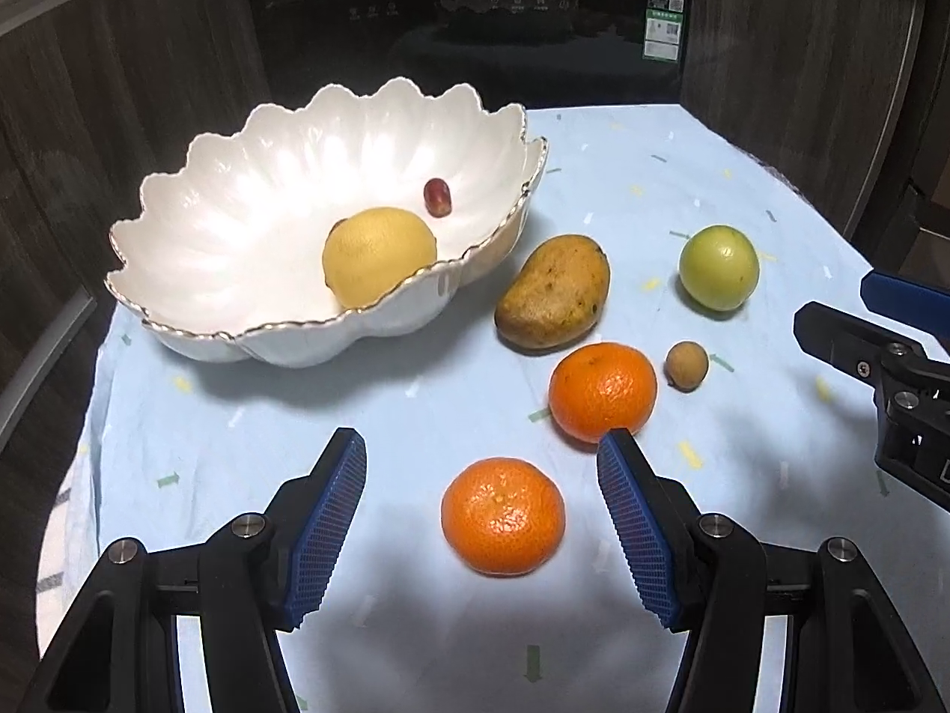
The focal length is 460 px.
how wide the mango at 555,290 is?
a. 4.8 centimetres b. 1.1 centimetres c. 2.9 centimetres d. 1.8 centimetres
a.
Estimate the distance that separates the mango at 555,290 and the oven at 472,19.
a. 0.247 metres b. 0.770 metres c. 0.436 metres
c.
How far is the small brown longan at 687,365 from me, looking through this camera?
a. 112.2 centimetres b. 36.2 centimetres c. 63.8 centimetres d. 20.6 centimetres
d.
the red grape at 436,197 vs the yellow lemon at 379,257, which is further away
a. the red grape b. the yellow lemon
a.
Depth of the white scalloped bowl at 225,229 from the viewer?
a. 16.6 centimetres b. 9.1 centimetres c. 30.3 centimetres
c.
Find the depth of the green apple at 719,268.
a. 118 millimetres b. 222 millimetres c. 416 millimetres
b.
